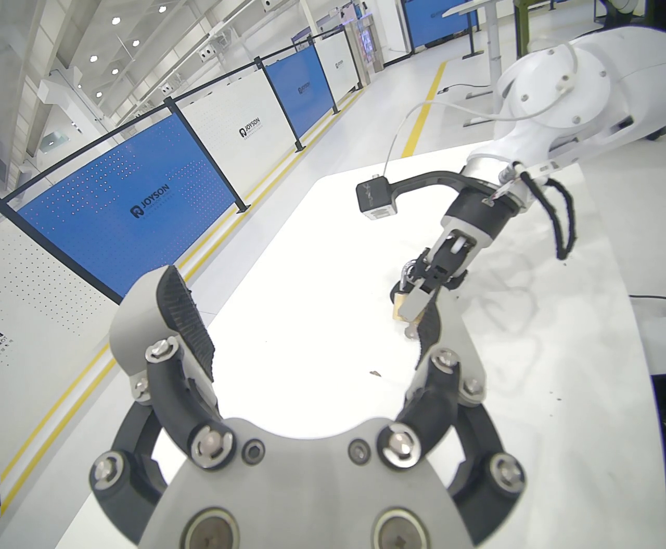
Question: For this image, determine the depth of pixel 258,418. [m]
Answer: About 0.314 m from the camera.

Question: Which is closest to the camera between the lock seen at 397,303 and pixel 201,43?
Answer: The lock seen at 397,303, I think.

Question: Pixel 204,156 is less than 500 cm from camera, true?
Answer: yes

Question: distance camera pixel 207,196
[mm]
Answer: It's 2408 mm away.

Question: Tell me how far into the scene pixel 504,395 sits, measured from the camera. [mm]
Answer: Pixel 504,395 sits about 225 mm away.

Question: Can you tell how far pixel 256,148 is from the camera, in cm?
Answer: The depth is 287.1 cm.

